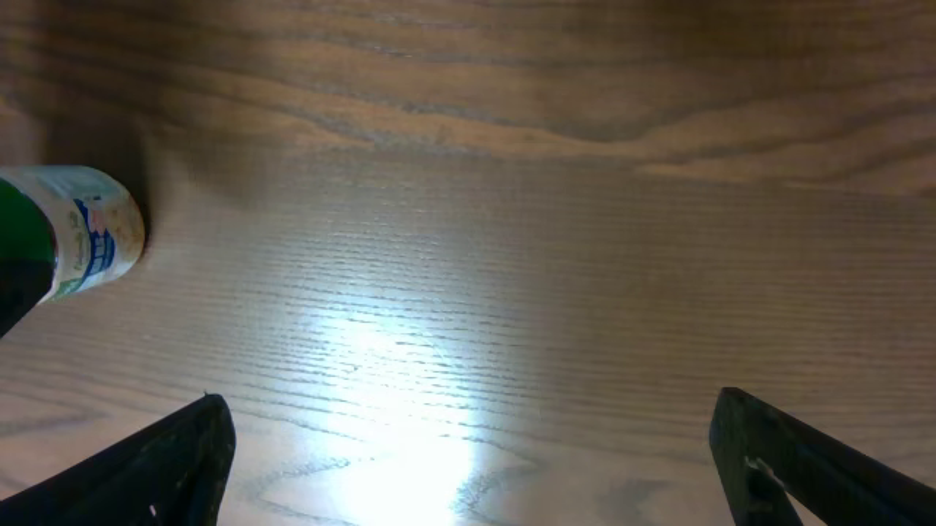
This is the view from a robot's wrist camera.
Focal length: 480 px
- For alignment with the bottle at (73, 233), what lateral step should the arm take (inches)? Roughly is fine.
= left: 7
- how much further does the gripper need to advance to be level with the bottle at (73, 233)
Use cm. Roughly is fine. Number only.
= 13
